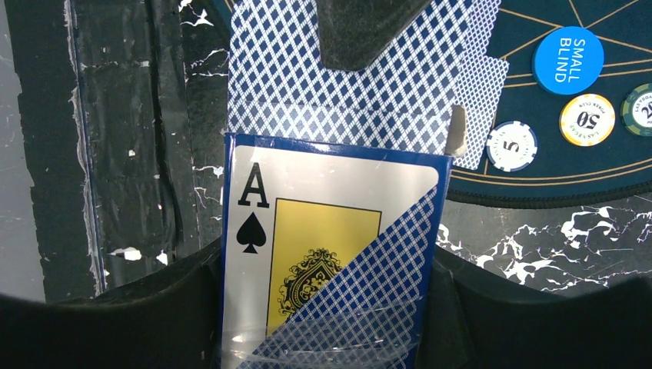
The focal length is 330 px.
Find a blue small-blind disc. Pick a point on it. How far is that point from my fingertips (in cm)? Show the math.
Where the fingertips would meet: at (322, 230), depth ≈ 14.9 cm
Blue small-blind disc: at (569, 54), depth ≈ 25.0 cm
Ahead = object depth - fingertip depth = 25.0 - 14.9 = 10.1 cm
Right of the fingertips ≈ 18.6 cm
Down from the fingertips ≈ -12.1 cm
Straight-line distance = sqrt(ahead^2 + right^2 + down^2) = sqrt(10.1^2 + 18.6^2 + (-12.1)^2) = 24.4 cm
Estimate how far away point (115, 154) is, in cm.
29.1
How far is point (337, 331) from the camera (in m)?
0.099
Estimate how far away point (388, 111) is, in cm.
9.1
